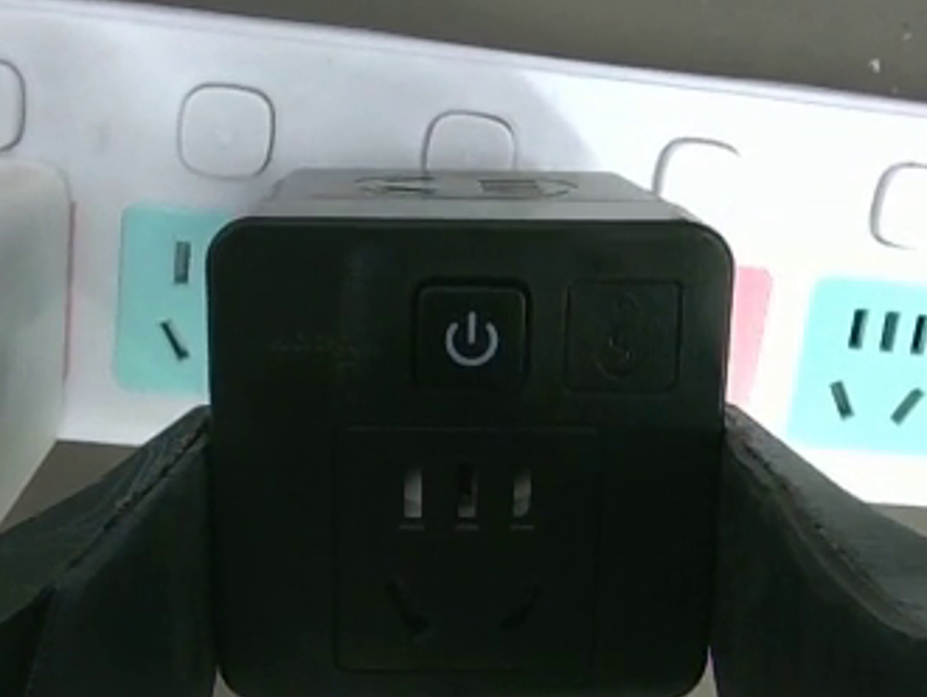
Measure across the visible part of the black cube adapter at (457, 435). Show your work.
Actual size ≈ 5.7 cm
Edge pixels: (212, 435), (720, 435)
Size in pixels = 720 - 212 = 508 px
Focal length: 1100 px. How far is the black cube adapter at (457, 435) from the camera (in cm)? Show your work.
Distance = focal length × actual size / size in pixels = 1100 × 5.7 / 508 = 12.3 cm
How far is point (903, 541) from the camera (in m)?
0.096
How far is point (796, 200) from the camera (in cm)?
20.0
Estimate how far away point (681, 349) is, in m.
0.122
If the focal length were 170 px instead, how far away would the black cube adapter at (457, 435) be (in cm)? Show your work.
Distance = focal length × actual size / size in pixels = 170 × 5.7 / 508 = 1.9 cm
